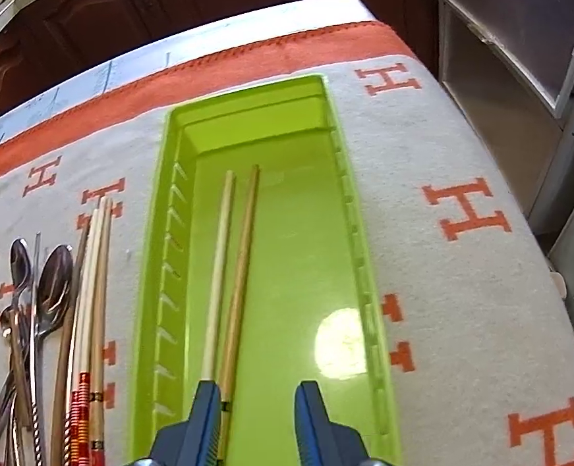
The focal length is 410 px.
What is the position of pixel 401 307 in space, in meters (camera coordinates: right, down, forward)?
(0.064, 0.040, 0.214)

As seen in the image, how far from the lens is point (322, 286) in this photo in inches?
9.02

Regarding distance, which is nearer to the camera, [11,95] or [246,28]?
[246,28]

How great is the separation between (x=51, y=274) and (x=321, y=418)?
0.805ft

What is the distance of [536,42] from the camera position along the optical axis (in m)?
0.574

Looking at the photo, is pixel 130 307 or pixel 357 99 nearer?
pixel 130 307

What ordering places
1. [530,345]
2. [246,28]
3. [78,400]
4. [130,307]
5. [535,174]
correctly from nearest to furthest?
[530,345], [78,400], [130,307], [246,28], [535,174]

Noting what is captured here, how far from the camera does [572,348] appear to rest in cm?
17.9

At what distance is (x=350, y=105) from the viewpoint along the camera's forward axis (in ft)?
1.043

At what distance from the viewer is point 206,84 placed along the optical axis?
0.380 metres

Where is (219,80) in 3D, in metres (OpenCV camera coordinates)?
(-0.065, -0.154, 0.379)

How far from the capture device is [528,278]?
20.8 centimetres

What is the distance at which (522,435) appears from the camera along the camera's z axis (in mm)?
160

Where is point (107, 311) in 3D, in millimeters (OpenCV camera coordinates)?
(-123, 52, 252)

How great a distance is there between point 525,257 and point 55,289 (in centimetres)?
31.5

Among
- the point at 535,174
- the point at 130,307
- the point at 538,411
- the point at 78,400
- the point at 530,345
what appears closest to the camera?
the point at 538,411

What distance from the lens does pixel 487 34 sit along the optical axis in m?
0.712

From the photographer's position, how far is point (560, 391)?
0.548 feet

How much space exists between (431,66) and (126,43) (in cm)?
89.6

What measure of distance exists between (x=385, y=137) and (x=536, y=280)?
5.82 inches

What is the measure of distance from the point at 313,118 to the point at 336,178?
2.23 inches

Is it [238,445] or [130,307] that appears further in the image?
[130,307]

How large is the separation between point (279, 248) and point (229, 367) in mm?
80
